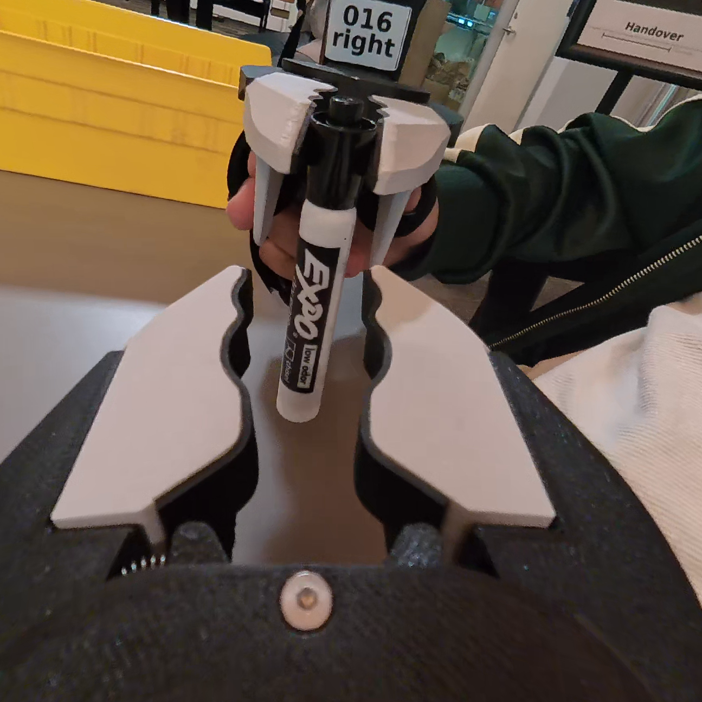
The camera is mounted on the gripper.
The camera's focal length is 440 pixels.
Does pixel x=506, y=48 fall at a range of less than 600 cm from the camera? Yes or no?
Yes.

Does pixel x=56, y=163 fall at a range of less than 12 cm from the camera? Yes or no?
No.

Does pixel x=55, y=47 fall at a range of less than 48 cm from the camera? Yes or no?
Yes.

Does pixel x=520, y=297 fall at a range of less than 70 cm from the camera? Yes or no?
Yes.

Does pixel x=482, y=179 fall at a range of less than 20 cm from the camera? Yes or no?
No.

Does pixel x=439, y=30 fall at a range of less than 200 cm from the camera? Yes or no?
No.

